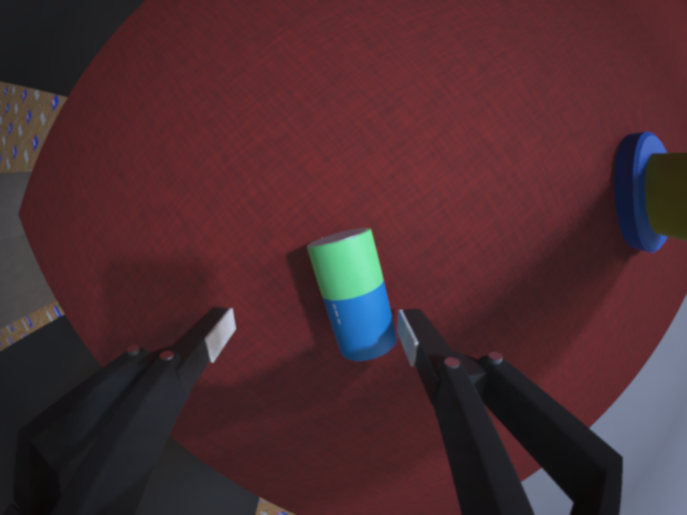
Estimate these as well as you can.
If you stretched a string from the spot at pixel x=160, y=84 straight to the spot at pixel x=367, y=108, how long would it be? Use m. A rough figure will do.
0.11 meters.
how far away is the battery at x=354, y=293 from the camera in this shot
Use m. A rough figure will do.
0.10 meters.
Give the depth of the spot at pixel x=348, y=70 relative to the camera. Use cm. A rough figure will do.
10 centimeters.
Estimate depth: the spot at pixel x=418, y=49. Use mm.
100 millimeters.
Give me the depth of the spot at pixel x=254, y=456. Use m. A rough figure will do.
0.15 meters.
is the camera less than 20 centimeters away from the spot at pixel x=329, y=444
Yep.
